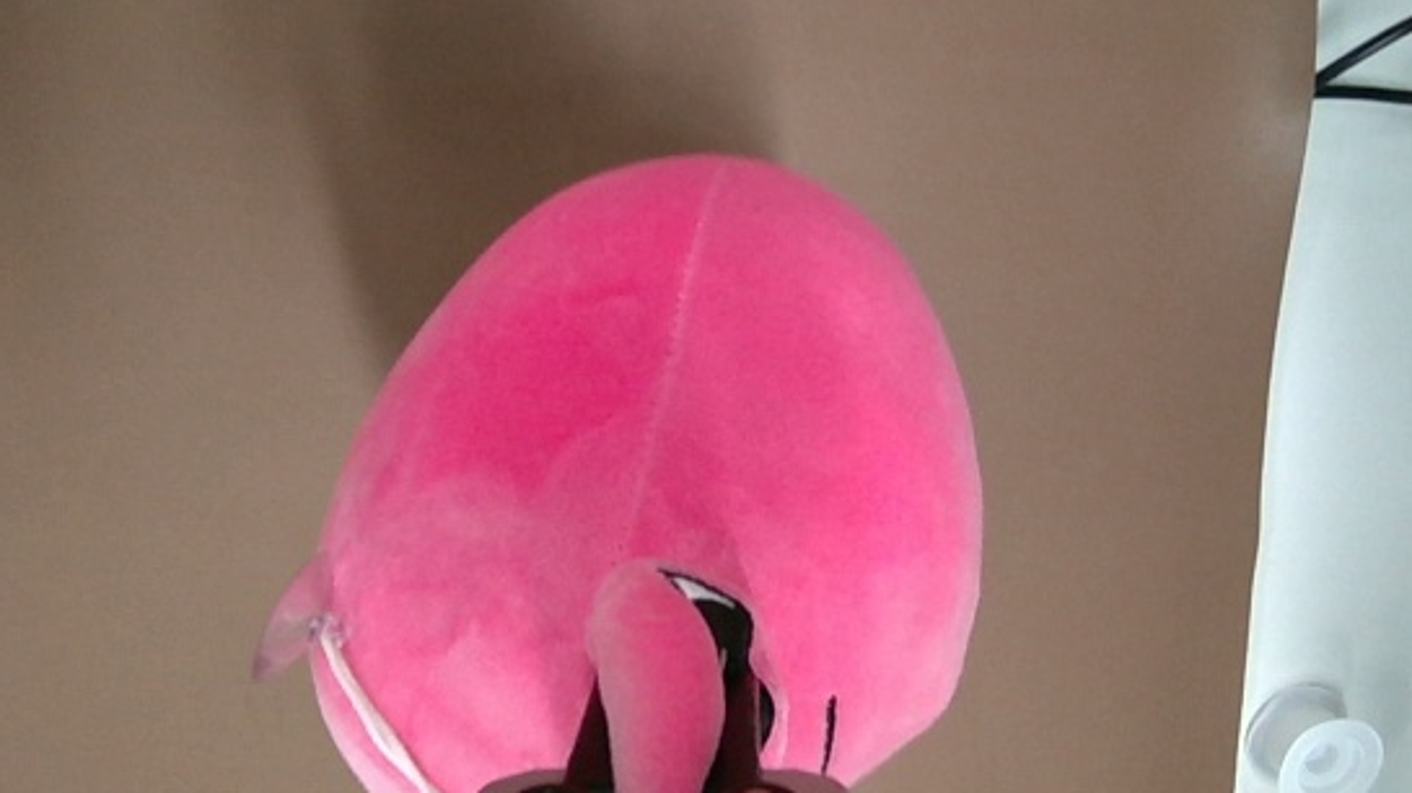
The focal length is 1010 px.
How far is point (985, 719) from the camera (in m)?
0.478
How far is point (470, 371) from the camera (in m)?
0.198
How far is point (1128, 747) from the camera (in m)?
0.497
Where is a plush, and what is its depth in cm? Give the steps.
Location: (687, 384)
Endpoints: (406, 349), (918, 733)
Apparent size = sqrt((918 - 406)^2 + (733 - 349)^2) = 640 px
Physical size ≈ 12.8 cm
Distance from the camera = focal length * physical size / apparent size = 1010 * 12.8 / 640 = 20.2 cm
